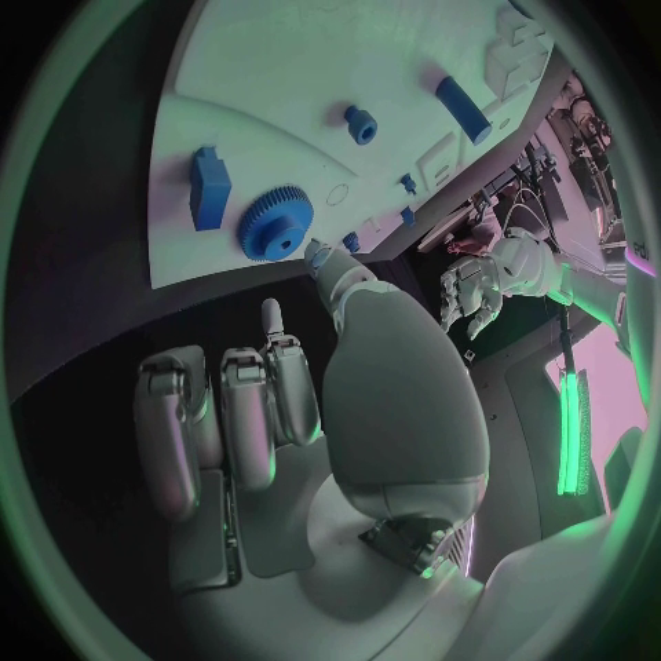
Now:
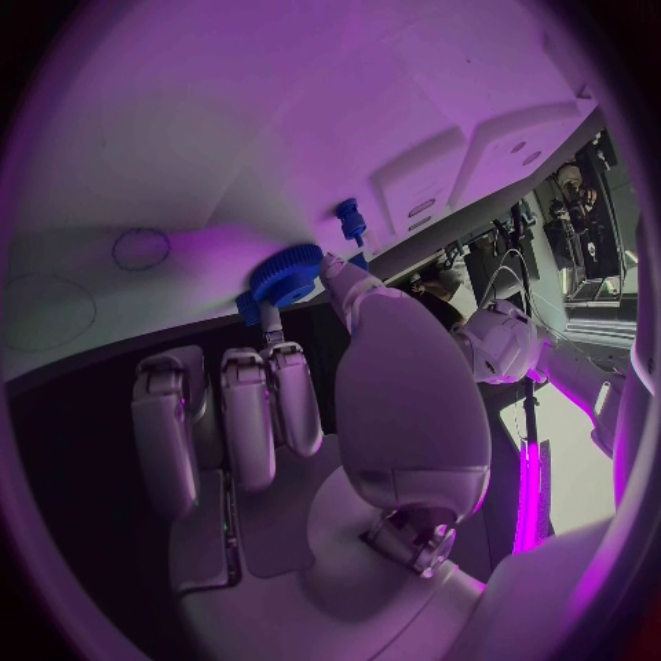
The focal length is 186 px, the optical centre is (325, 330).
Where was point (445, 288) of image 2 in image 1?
[480, 242]
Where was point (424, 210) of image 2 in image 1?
[443, 172]
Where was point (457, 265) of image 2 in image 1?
[489, 217]
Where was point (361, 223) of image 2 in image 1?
[413, 183]
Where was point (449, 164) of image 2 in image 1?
[451, 147]
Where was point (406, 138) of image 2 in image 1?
[430, 144]
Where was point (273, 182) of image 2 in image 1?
[385, 169]
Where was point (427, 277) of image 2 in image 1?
[461, 236]
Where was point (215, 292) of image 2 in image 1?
[338, 229]
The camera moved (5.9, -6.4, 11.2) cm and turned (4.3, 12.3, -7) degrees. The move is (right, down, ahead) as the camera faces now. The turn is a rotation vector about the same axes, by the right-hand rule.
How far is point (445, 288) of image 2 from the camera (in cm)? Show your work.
Same point in image 1: (480, 242)
Lens distortion: too large to triangulate
Depth ≈ 163.7 cm
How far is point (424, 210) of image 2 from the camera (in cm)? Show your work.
Same point in image 1: (443, 172)
Lens distortion: too large to triangulate
Depth ≈ 13.0 cm
